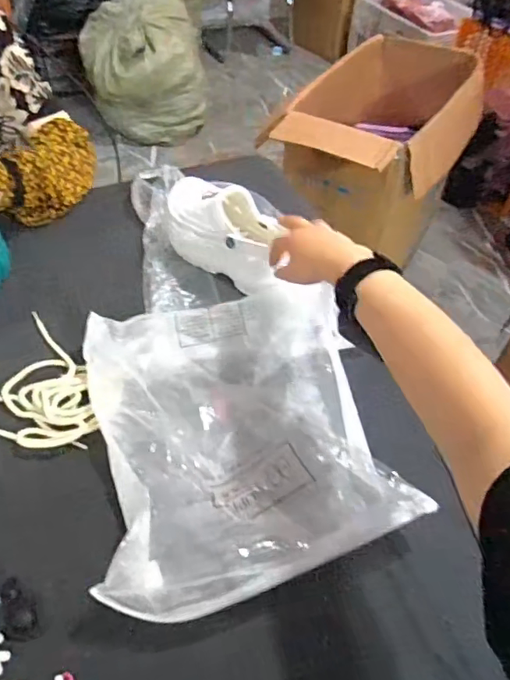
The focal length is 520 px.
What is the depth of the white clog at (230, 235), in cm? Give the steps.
Opposite edges: (242, 186), (242, 294)
Real size ~ 15.0 cm
Apparent size = 294 - 186 = 108 px
Distance from the camera = focal length * real size / apparent size = 520 * 15.0 / 108 = 72.2 cm
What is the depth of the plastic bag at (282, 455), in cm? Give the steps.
Opposite edges: (118, 502), (435, 502)
Real size ~ 34.7 cm
Apparent size = 435 - 118 = 317 px
Distance from the camera = focal length * real size / apparent size = 520 * 34.7 / 317 = 56.9 cm
